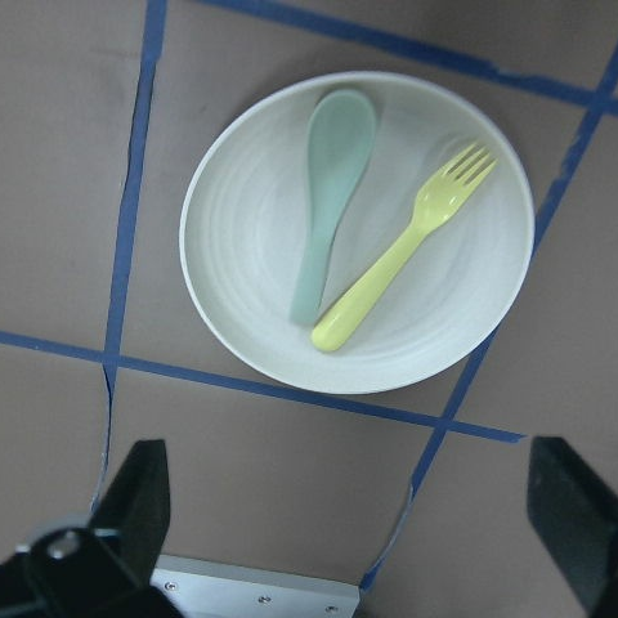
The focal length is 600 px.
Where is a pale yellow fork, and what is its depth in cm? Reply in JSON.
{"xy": [403, 245], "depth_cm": 35.6}
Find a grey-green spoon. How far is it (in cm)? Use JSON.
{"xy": [325, 193], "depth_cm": 34.8}
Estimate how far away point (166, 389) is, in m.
0.42
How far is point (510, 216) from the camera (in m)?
0.35
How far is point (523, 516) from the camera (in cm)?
48.7
